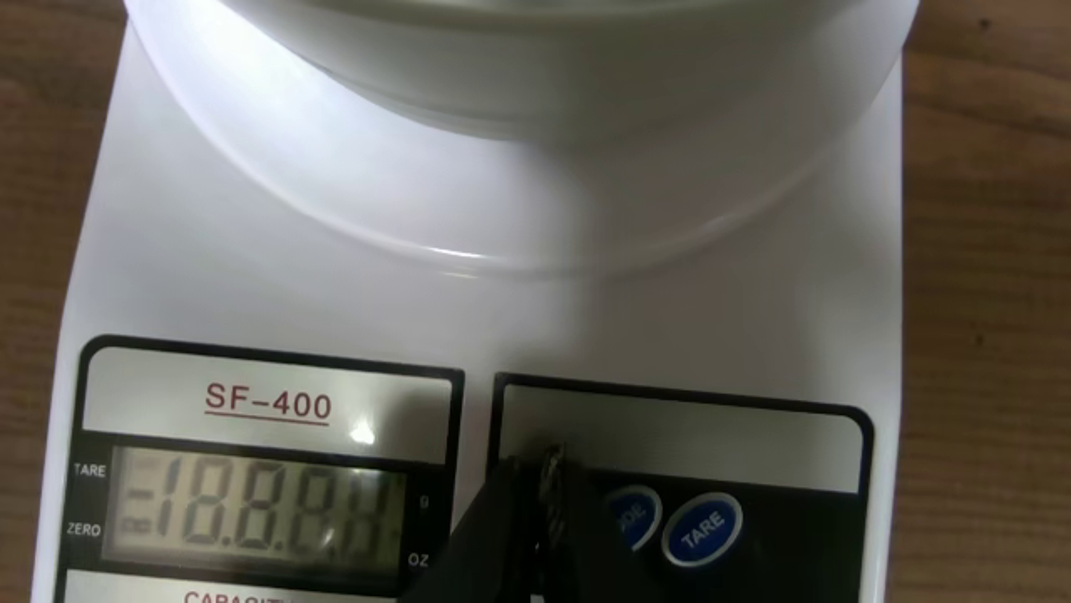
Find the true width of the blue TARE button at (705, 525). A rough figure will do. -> Approx. 1 centimeter
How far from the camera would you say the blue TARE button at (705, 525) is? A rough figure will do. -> Approx. 10 centimeters
